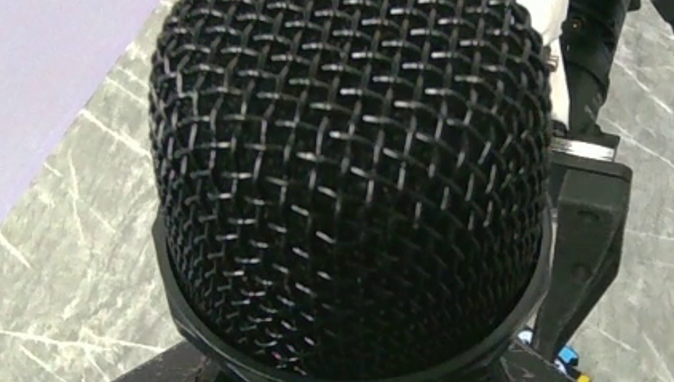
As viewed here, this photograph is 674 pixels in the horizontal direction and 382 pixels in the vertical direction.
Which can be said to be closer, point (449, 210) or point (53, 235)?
point (449, 210)

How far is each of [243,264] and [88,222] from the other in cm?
63.5

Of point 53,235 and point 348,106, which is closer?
point 348,106

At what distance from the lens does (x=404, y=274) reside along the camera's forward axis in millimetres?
71

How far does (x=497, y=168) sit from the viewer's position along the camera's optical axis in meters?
0.07

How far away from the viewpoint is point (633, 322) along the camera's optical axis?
48.2 cm

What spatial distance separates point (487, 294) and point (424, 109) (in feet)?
0.08

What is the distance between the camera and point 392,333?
76 millimetres

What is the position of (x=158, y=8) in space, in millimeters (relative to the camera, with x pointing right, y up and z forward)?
(-199, 205, 809)

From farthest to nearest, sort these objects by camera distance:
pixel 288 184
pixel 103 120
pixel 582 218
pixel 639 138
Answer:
pixel 103 120 → pixel 639 138 → pixel 582 218 → pixel 288 184

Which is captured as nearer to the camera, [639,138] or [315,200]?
[315,200]

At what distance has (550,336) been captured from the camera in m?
0.27

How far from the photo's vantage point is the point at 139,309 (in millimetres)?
599

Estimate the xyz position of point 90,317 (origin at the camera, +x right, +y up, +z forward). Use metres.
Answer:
(-0.211, -0.109, 0.608)

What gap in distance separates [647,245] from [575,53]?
0.965 ft

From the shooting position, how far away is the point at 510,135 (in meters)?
0.07

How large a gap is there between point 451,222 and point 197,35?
1.24 inches

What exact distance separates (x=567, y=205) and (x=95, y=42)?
2.105 feet

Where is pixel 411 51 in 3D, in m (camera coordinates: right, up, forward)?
(0.008, 0.014, 0.070)

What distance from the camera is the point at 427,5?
7.3 centimetres

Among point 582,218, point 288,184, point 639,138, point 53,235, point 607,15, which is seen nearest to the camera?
point 288,184

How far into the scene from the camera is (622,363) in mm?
469

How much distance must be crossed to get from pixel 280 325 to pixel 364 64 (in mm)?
29
